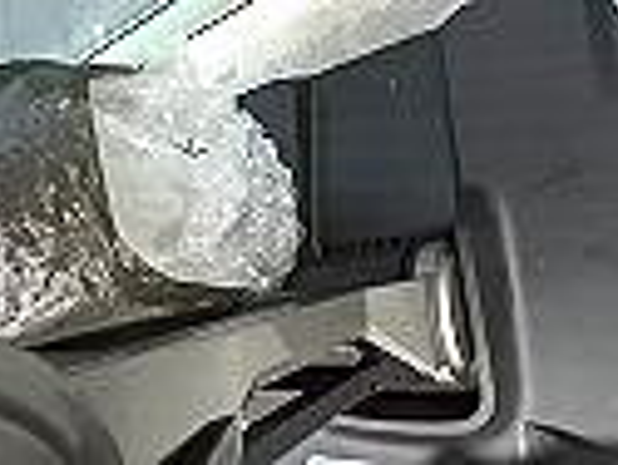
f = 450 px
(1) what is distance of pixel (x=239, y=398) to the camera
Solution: roughly 18.2 cm
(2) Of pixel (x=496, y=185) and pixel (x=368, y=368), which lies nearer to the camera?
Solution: pixel (x=368, y=368)
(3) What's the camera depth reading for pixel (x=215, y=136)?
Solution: roughly 32.5 cm
